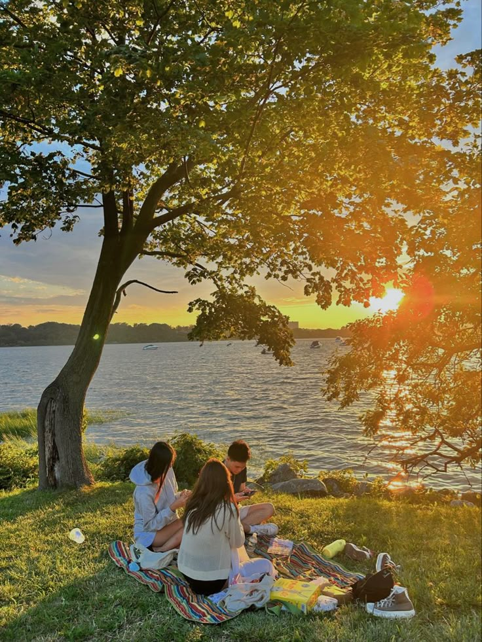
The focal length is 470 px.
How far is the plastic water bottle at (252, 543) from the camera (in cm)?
727.3
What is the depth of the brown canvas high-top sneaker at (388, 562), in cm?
616.0
